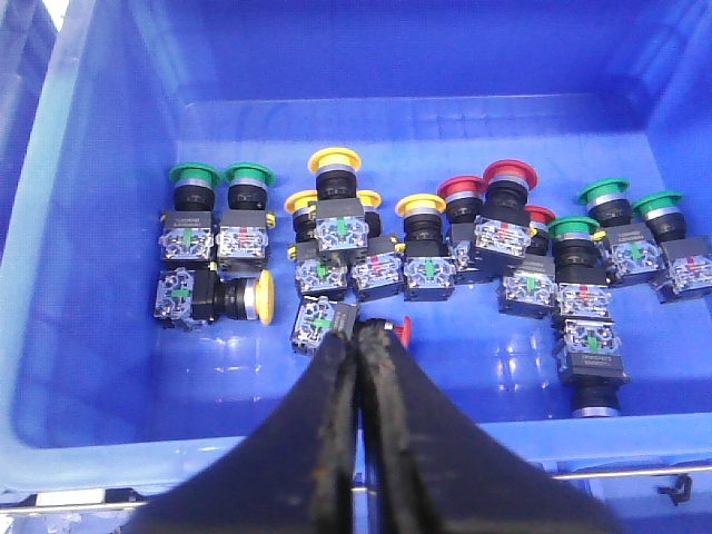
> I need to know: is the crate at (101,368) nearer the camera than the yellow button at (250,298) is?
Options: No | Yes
Yes
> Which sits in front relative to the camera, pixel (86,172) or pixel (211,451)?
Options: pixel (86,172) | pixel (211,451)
pixel (211,451)
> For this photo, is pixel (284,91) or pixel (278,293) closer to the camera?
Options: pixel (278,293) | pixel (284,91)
pixel (278,293)
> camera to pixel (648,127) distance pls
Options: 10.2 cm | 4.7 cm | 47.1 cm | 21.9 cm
47.1 cm
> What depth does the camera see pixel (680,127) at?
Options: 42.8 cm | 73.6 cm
42.8 cm
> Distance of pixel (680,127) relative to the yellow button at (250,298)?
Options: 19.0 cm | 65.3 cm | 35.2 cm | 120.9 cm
35.2 cm
